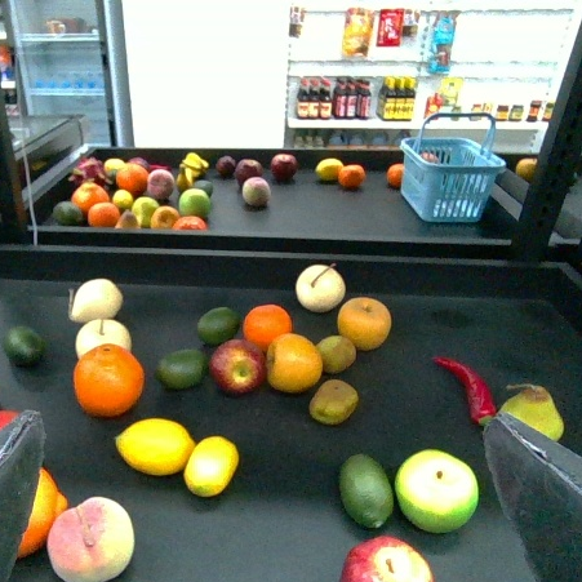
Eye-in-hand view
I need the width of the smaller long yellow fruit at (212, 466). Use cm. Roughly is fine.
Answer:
~6 cm
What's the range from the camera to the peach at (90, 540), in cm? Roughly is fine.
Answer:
~49 cm
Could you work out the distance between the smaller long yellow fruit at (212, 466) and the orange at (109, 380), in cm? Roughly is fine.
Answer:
~19 cm
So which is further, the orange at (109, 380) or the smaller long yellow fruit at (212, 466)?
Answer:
The orange
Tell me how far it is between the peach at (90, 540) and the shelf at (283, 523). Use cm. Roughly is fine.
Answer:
~21 cm
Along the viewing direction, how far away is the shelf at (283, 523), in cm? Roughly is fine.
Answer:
~57 cm
